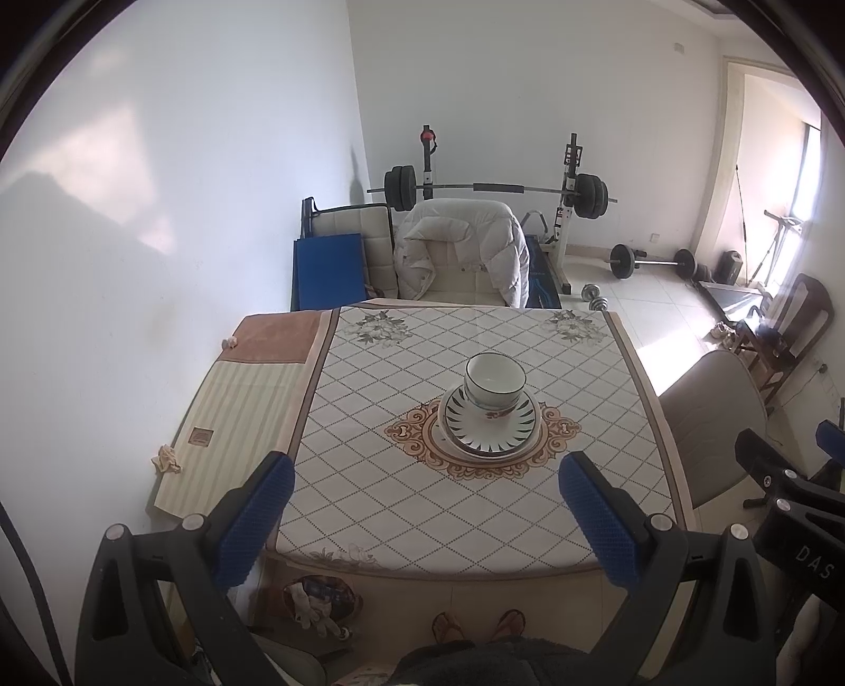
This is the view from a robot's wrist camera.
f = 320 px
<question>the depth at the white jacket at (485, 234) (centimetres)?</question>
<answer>around 126.7 centimetres</answer>
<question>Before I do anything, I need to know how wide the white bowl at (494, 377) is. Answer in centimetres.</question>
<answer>around 11.0 centimetres</answer>
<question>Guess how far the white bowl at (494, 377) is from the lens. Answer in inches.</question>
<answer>around 23.1 inches</answer>
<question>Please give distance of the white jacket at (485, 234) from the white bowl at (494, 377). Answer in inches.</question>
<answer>around 35.0 inches</answer>
